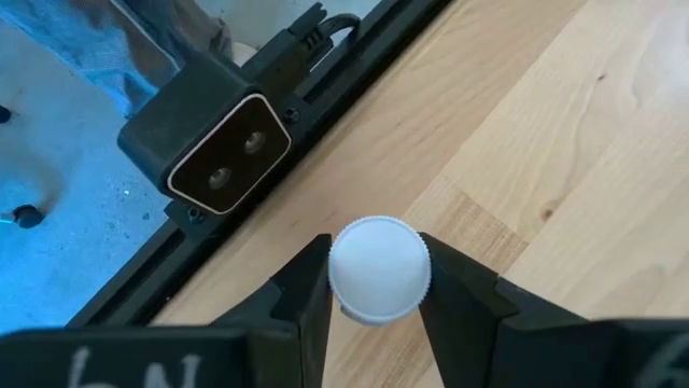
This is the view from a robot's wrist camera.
**Depth of the spot at pixel (x=603, y=92) from the viewer, in inches? A rough figure will do. Answer in a sentence.**
The camera is separated from the spot at pixel (x=603, y=92) by 6 inches.

**Find the distance between the spot at pixel (x=603, y=92) and the spot at pixel (x=352, y=107). (Unit: inches) A rough figure will do. Answer in a sentence.**
In the real scene, the spot at pixel (x=603, y=92) and the spot at pixel (x=352, y=107) are separated by 4 inches, point to point.

**Measure how far the spot at pixel (x=237, y=124) and the spot at pixel (x=554, y=212) are from each other. (Unit: inches) A rough figure will do. Answer in a sentence.**
The vector from the spot at pixel (x=237, y=124) to the spot at pixel (x=554, y=212) has a length of 5 inches.

**Relative to the camera, is the spot at pixel (x=362, y=163) nearer than the spot at pixel (x=262, y=64)?**
No

**closer one? the spot at pixel (x=645, y=143) / the spot at pixel (x=237, y=124)
Answer in a sentence.**
In the depth comparison of the spot at pixel (x=645, y=143) and the spot at pixel (x=237, y=124), the closer one is the spot at pixel (x=237, y=124).

